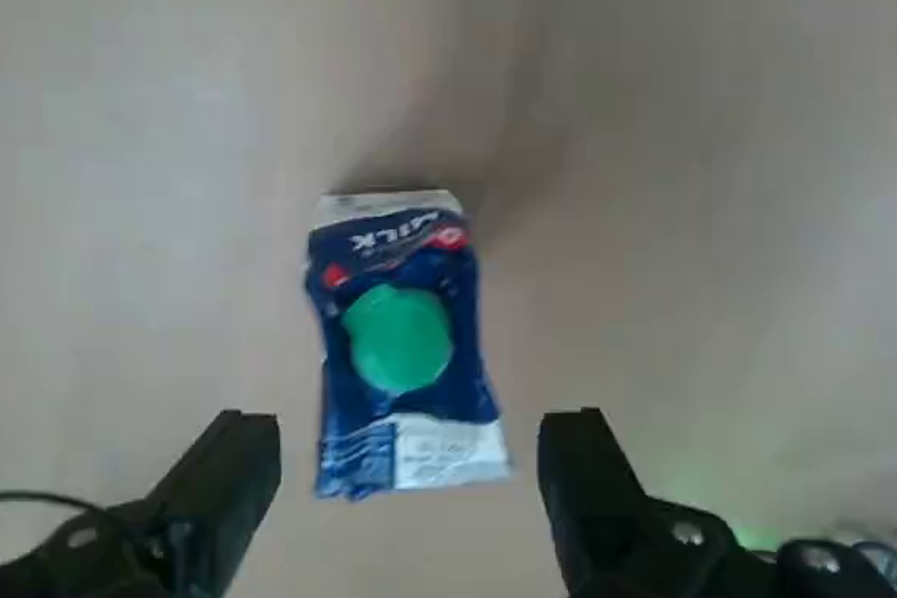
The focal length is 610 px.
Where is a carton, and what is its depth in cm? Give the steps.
Pixel: (361, 421)
Edges: (325, 348), (480, 340)
Apparent size = sqrt((480 - 325)**2 + (348 - 340)**2) = 155 px
True size ~ 5.0 cm
Distance = focal length * true size / apparent size = 610 * 5.0 / 155 = 19.7 cm
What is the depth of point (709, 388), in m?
0.439
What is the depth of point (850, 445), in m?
0.467
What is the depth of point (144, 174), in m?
0.354
